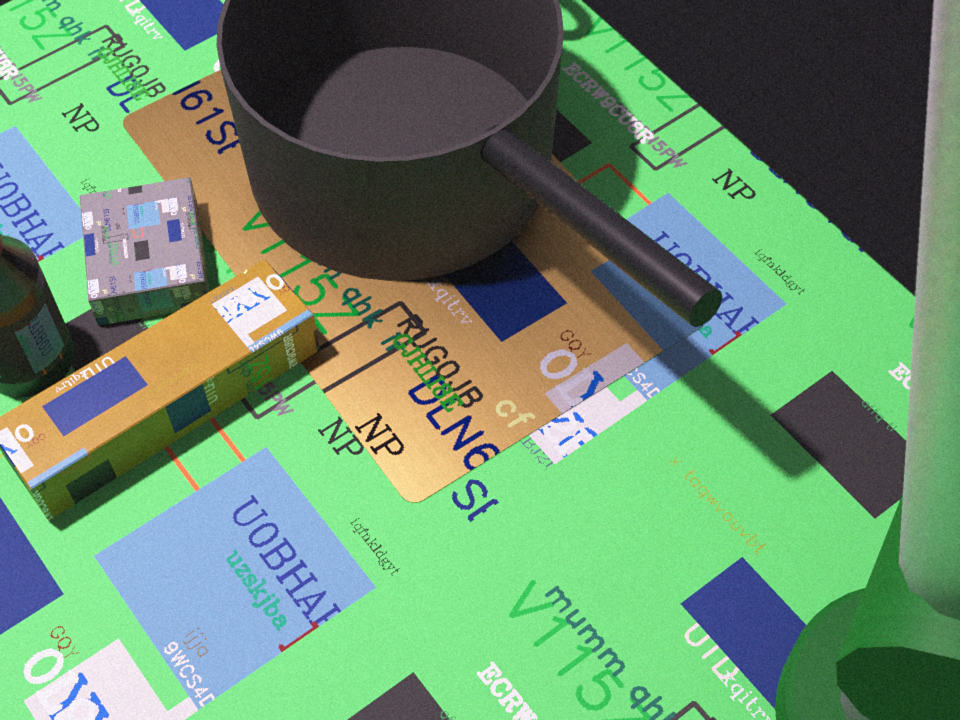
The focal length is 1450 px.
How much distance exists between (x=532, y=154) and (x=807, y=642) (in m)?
0.290

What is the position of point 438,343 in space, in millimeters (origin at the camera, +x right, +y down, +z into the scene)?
(-25, -10, 859)

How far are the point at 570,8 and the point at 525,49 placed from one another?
0.336 feet

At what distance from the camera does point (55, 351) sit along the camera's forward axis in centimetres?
82.8

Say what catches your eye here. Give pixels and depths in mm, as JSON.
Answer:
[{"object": "box", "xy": [143, 250], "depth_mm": 862}]

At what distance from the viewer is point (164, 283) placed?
2.787 ft

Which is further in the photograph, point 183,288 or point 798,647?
point 183,288

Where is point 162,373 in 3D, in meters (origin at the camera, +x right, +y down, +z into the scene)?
(-0.175, 0.007, 0.803)

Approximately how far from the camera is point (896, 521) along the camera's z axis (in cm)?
61.9

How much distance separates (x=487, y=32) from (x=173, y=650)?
0.442 metres

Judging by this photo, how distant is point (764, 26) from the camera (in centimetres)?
223.6

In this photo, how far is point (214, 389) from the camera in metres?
0.812

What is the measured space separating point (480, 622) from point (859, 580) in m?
0.204

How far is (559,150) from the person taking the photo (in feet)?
3.082

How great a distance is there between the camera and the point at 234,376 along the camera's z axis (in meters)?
0.816

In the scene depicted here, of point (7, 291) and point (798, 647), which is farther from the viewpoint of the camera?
point (7, 291)

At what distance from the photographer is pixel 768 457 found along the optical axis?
0.819 metres

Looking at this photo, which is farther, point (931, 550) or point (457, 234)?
point (457, 234)
